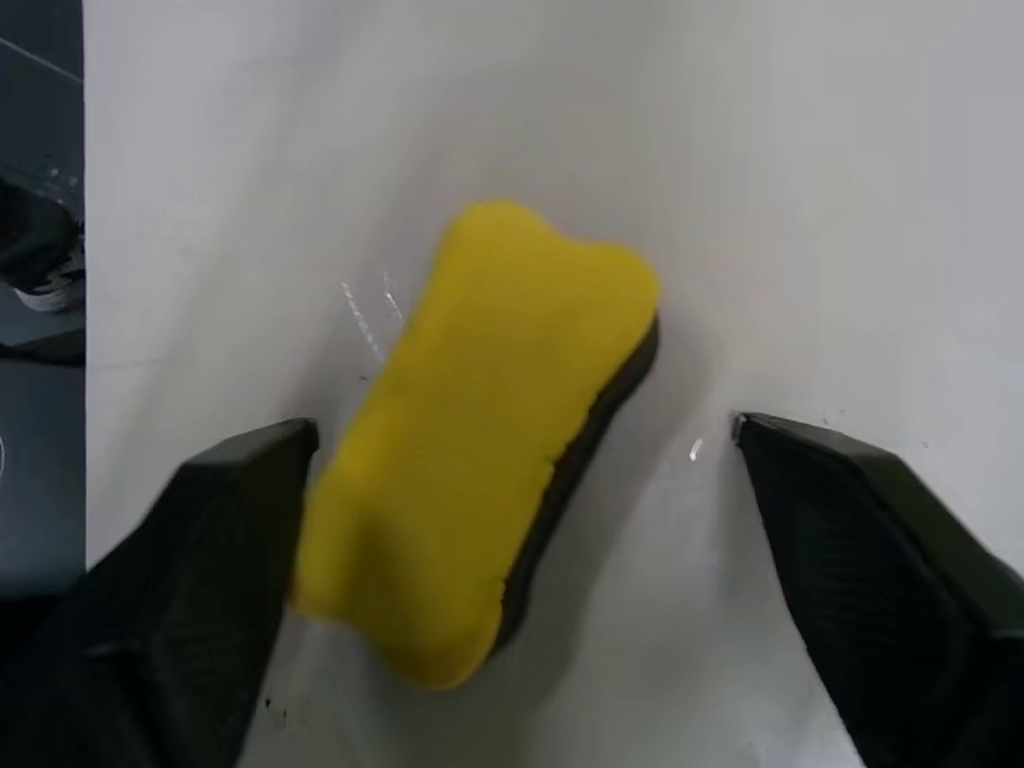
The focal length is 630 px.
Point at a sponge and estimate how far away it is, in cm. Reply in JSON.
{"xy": [439, 500], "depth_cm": 8.8}
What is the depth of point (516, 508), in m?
0.086
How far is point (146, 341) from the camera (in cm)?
13.1
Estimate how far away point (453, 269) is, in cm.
9.6
